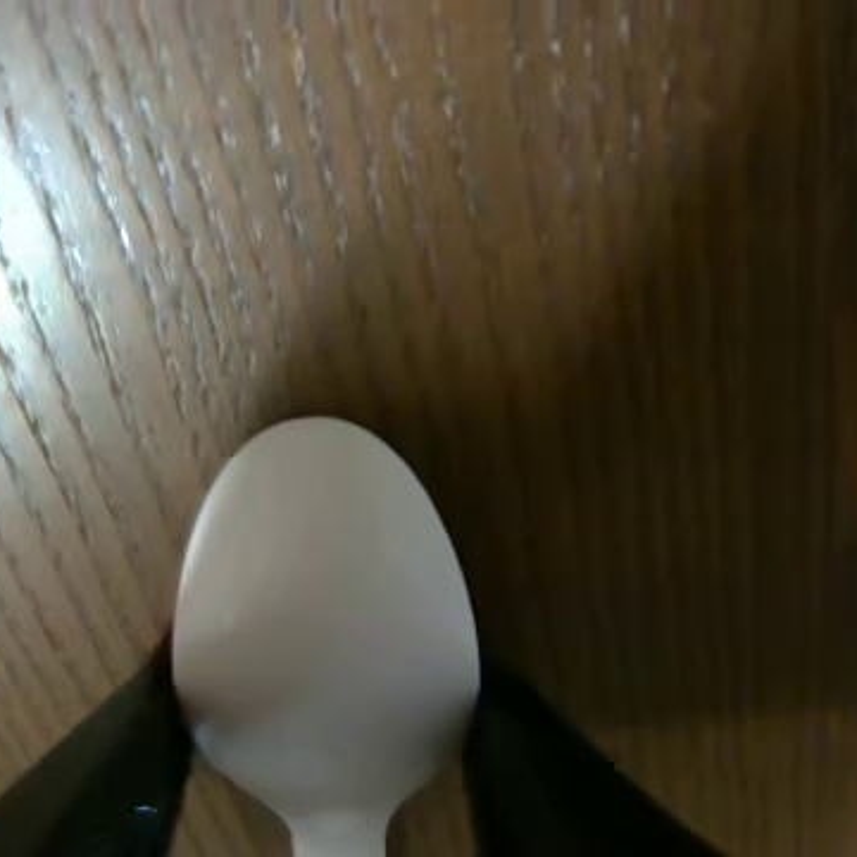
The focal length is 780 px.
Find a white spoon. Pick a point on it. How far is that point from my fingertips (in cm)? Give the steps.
Where the fingertips would meet: at (307, 702), depth ≈ 9.5 cm
White spoon: at (322, 632), depth ≈ 8.0 cm
Ahead = object depth − fingertip depth = 8.0 − 9.5 = -1.5 cm
Right of the fingertips ≈ 0.2 cm
Down from the fingertips ≈ -1.3 cm
Distance = √(ahead² + right² + down²) = √((-1.5)² + 0.2² + (-1.3)²) = 2.0 cm
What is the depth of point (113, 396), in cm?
7.9
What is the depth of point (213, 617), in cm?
8.2
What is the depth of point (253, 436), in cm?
8.1
